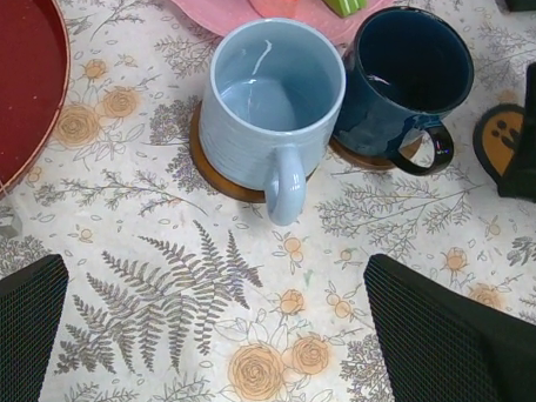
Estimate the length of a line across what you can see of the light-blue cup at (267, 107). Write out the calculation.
True size ≈ 12.2 cm
Opposite edges: (241, 184), (297, 21)
Size in the image = sqrt((297 - 241)^2 + (184 - 21)^2) = 172 px
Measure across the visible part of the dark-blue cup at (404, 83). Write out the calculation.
True size ≈ 11.3 cm
Opposite edges: (384, 159), (424, 12)
Size in the image = sqrt((424 - 384)^2 + (159 - 12)^2) = 152 px
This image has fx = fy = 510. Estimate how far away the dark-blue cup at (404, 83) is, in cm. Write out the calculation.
Distance = focal length * true size / size in the image = 510 * 11.3 / 152 = 37.9 cm
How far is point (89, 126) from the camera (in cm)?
41.0
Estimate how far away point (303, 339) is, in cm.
36.7
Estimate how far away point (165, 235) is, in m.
0.383
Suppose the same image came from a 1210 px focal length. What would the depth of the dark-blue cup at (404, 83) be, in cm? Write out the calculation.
Distance = focal length * true size / size in the image = 1210 * 11.3 / 152 = 90.0 cm
